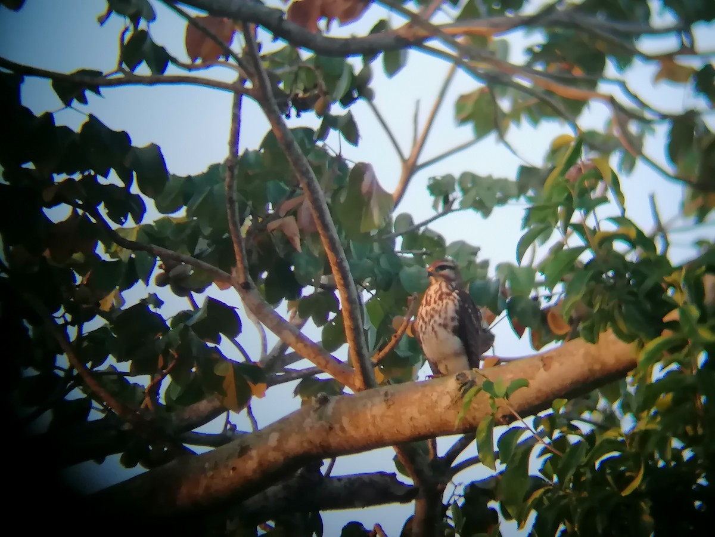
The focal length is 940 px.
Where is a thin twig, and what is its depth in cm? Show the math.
Location: (320, 219)
Endpoints: (246, 24), (375, 385)
Size in pixels = √((375 − 246)² + (385 − 24)²) = 383 px
Real size ≈ 104.9 cm
Distance = focal length × real size / size in pixels = 940 × 104.9 / 383 = 257.5 cm
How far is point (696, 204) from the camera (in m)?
2.252
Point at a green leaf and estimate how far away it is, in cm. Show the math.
Location: (515, 480)
Endpoints: (511, 515), (523, 443)
Size in pixels = √((523 − 511)² + (515 − 443)²) = 73 px
Real size ≈ 16.4 cm
Distance = focal length × real size / size in pixels = 940 × 16.4 / 73 = 211.2 cm
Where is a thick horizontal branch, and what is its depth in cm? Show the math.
Location: (367, 426)
Endpoints: (101, 500), (633, 349)
Size in pixels = √((633 − 101)² + (500 − 349)²) = 553 px
Real size ≈ 141.3 cm
Distance = focal length × real size / size in pixels = 940 × 141.3 / 553 = 240.2 cm
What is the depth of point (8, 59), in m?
2.681
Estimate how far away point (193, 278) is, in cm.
293.1
